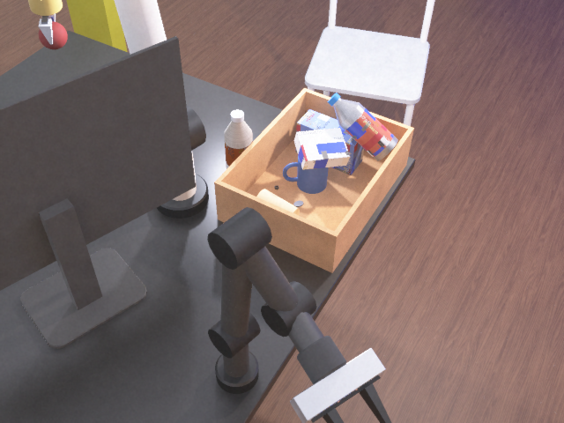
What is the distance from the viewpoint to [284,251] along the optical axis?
1.445 meters

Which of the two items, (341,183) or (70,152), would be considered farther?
(341,183)

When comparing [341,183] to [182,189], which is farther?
[341,183]

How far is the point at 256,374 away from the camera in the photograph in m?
1.203

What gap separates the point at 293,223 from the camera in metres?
1.364

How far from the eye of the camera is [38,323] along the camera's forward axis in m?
1.297

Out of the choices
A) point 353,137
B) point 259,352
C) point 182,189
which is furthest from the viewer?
point 353,137

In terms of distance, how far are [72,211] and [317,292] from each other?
0.523m

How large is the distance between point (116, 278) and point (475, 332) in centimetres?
136.7

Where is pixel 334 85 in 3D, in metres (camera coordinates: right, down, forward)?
(0.196, -0.469, 2.438)

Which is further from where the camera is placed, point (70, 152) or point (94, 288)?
point (94, 288)

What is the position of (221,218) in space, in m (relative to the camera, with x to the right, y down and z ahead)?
(-0.138, 0.017, 1.497)

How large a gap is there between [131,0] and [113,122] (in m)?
0.234

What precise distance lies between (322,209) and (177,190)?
14.26 inches

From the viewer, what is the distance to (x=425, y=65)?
2538mm

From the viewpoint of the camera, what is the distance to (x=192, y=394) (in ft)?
3.967

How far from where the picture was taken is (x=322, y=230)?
1.329m

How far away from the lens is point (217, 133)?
1.715 metres

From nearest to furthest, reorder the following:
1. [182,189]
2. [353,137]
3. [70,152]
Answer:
[70,152]
[182,189]
[353,137]

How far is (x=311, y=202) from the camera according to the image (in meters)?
1.545

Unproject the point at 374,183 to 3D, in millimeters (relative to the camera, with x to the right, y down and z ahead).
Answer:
(203, -61, 1427)

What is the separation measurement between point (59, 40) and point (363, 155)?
795 millimetres

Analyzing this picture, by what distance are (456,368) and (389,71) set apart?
44.20 inches
